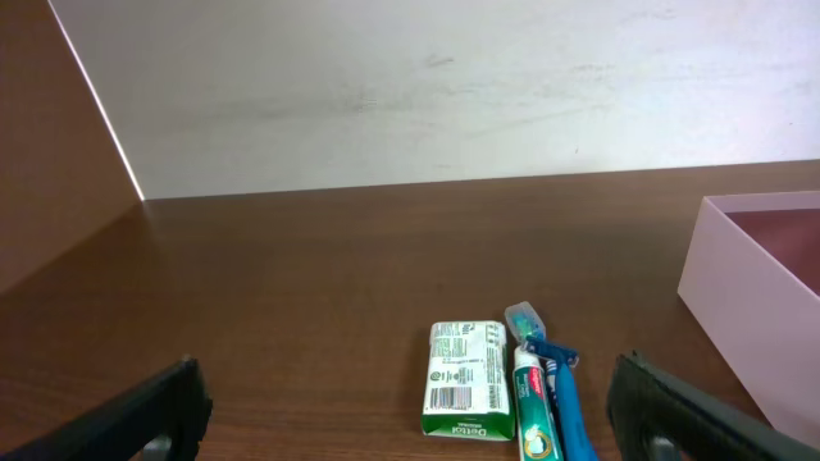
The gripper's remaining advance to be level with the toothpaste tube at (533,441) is 9.2 cm.
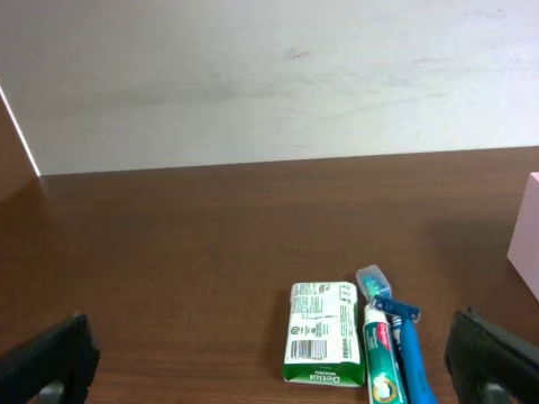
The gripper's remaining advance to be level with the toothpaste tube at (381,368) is 10.4 cm.
